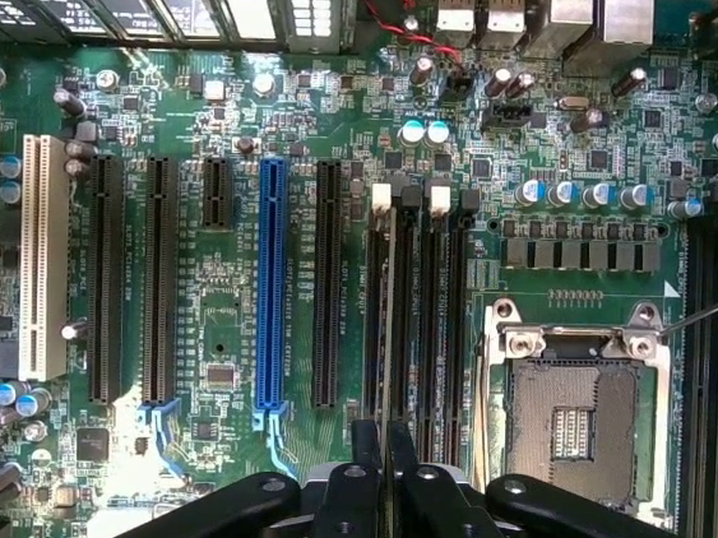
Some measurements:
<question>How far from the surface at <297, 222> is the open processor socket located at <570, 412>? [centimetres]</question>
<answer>I get 12.7 centimetres.</answer>
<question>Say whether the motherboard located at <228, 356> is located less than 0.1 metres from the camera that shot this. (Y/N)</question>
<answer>N</answer>
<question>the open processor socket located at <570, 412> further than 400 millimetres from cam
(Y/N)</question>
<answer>N</answer>
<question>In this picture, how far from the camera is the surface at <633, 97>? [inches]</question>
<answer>7.8 inches or so.</answer>
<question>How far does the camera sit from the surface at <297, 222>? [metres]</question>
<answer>It's 0.190 metres away.</answer>
